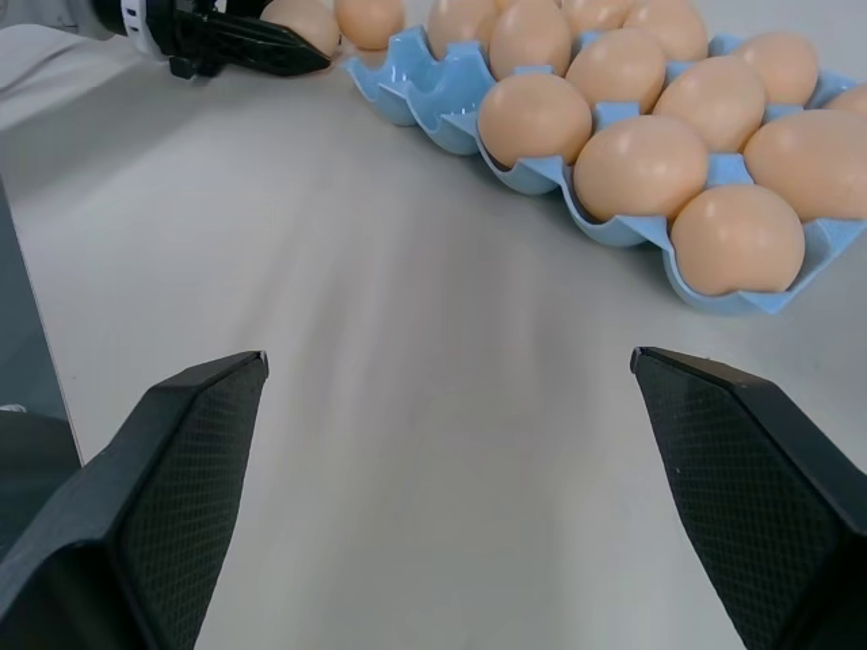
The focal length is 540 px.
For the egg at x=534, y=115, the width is 1.8 in.
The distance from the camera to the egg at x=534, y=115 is 8.3 in.
